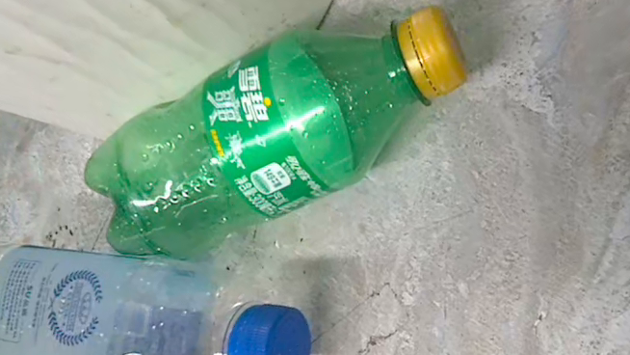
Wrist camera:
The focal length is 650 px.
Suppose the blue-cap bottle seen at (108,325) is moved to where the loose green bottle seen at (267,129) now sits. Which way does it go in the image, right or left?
right
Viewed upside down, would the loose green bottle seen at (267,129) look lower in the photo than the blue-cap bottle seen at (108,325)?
yes
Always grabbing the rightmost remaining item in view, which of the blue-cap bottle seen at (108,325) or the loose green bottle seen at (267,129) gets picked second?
the blue-cap bottle
